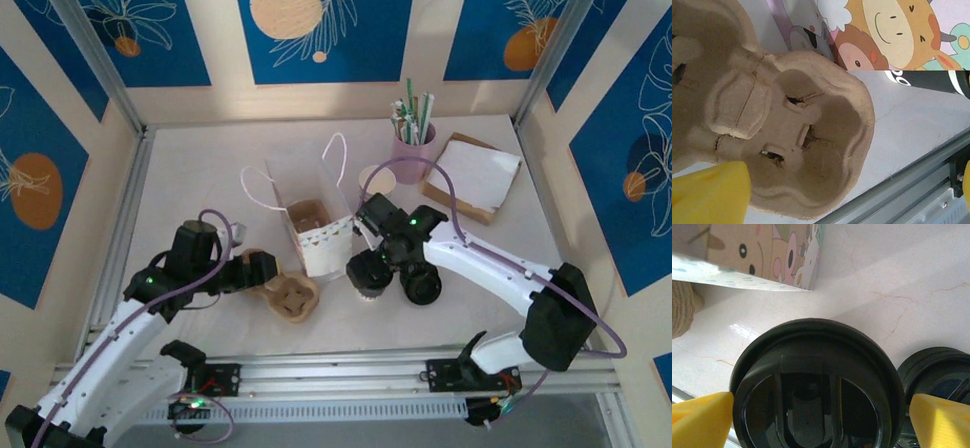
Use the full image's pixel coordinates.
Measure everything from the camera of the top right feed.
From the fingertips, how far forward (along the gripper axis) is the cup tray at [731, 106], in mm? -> 61mm.
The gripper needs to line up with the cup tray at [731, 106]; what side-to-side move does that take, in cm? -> 6.9cm to the left.
